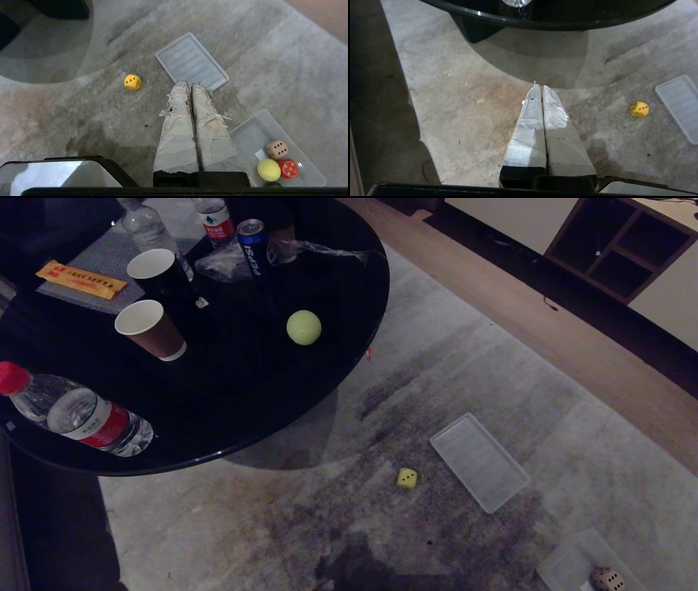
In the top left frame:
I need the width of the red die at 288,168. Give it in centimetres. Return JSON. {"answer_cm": 5.3}
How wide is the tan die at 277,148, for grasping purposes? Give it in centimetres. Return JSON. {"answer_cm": 6.2}
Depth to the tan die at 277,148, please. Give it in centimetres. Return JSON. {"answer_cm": 53.7}
